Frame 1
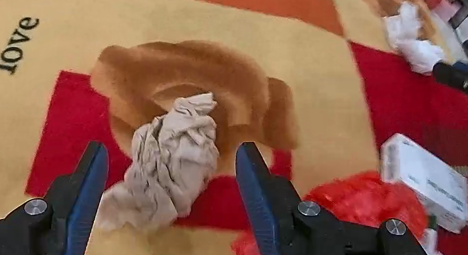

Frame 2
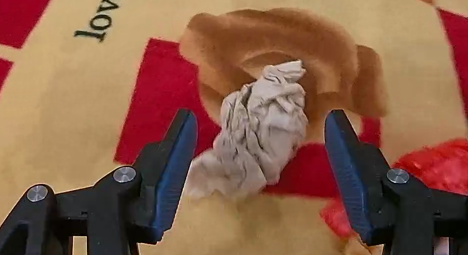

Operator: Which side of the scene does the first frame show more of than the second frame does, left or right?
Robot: right
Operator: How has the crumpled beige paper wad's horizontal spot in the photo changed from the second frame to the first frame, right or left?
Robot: left
